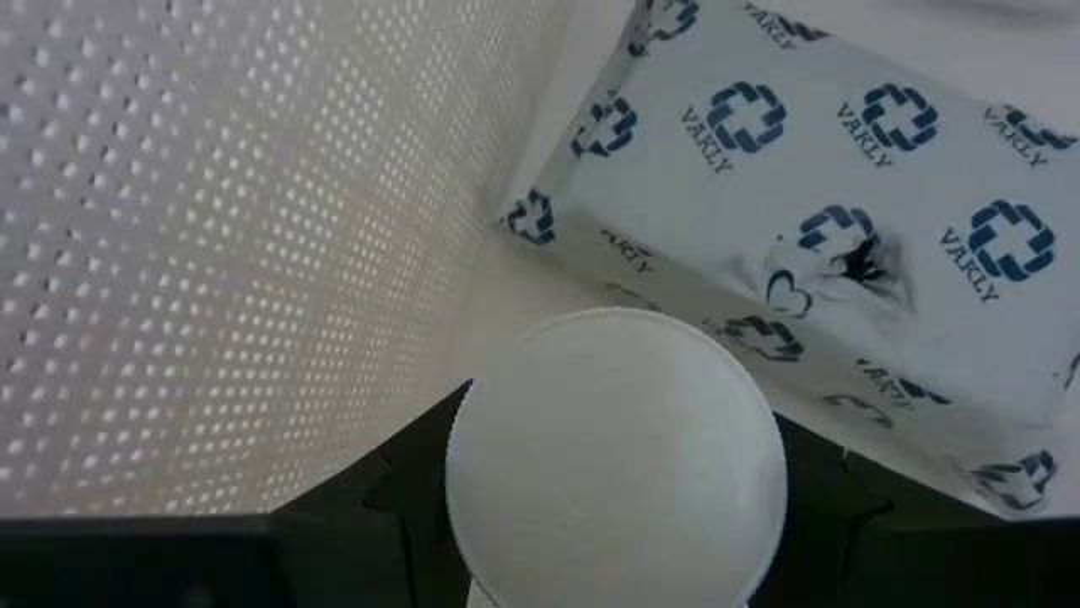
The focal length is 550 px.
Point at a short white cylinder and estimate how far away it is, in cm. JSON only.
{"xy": [616, 456], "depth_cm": 6.9}
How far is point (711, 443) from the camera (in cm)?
6.8
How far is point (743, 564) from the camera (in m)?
0.065
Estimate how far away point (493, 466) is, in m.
0.068
